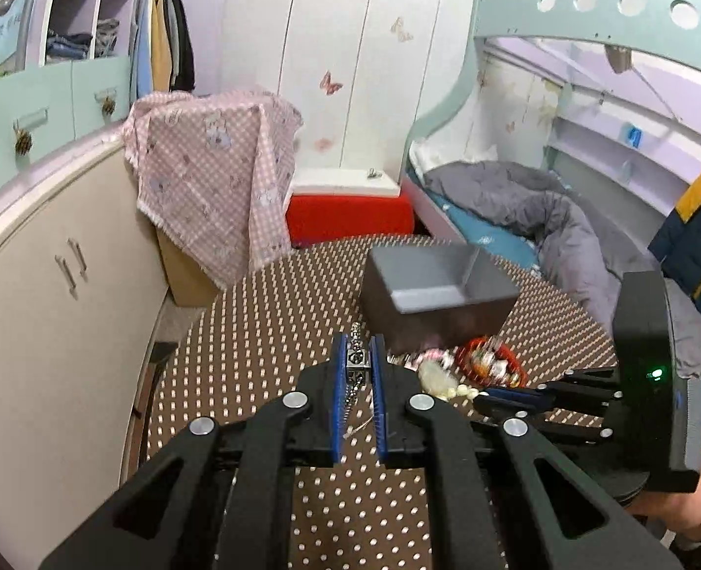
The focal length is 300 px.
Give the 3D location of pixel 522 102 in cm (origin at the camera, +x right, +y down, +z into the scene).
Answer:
(115.1, -120.8, 151.9)

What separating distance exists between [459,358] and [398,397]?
22.8 cm

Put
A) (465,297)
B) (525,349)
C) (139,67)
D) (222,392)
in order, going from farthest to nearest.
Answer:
(139,67) → (465,297) → (525,349) → (222,392)

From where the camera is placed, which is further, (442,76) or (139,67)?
(442,76)

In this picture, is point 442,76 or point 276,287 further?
point 442,76

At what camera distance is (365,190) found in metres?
1.48

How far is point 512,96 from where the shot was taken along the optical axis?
149.2 cm

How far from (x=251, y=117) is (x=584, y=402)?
0.99m

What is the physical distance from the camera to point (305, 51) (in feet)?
3.98

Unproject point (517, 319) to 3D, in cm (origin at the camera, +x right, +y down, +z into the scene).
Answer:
(21.1, 4.6, 34.4)

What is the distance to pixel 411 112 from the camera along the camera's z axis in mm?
1526

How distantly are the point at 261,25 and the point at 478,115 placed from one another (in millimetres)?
1388

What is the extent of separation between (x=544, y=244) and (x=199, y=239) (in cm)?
131.2

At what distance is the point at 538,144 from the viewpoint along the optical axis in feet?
5.70

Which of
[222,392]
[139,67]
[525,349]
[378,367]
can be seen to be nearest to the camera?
[378,367]

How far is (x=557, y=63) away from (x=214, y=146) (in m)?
2.18

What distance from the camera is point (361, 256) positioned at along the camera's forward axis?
412 millimetres

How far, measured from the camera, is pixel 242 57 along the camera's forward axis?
1157mm

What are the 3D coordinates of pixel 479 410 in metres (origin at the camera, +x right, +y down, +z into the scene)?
(0.092, 0.091, 0.191)

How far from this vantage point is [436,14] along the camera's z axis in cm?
113.2

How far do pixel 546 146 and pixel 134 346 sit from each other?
105.29 inches

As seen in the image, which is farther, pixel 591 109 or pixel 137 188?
pixel 591 109

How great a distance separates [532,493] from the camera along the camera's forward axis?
0.04 meters
